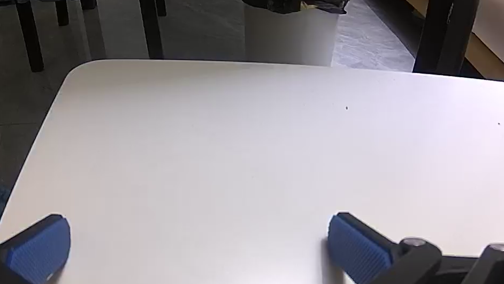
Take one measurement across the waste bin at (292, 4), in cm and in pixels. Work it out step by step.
Physical span ≈ 19.2 cm
Edges: (244, 11), (338, 16)
Span in pixels = √((338 - 244)² + (16 - 11)²) = 94 px
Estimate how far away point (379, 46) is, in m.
1.121
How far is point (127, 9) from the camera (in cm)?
142.1
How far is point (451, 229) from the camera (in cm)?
15.2
